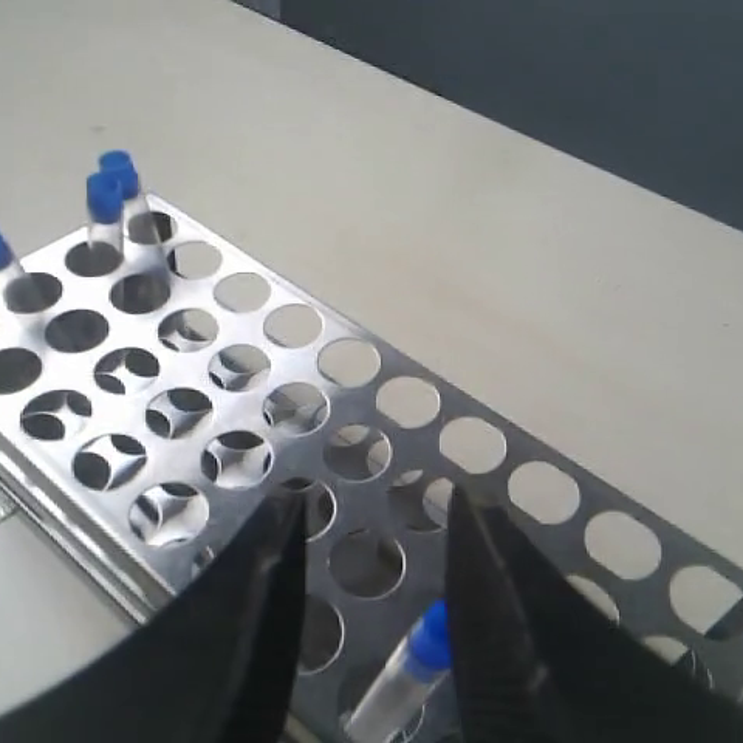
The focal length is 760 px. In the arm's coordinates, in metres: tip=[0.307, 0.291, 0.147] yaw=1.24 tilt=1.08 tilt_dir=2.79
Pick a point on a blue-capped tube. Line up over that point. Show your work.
Blue-capped tube: pixel (418, 666)
Spot straight below the gripper: (361, 707)
Gap right in the picture ≈ 0.012 m
Gap up in the picture ≈ 0.000 m
Picture right, in the arm's axes = (cos(yaw), sin(yaw)) = (cos(1.24), sin(1.24)) = (0.325, 0.946)
Picture up, in the arm's axes = (-sin(yaw), cos(yaw)) = (-0.946, 0.325)
Move = gap right × picture right + gap up × picture up = 0.012 × (0.325, 0.946) + 0.000 × (-0.946, 0.325) = (0.004, 0.011) m
New position = tip + move = (0.307, 0.291) + (0.004, 0.011) = (0.311, 0.302) m
Length of the move = √(0.004² + 0.011²) = 0.012 m
Lined up already (within 0.02 m)? 0.012 < 0.02, so yes
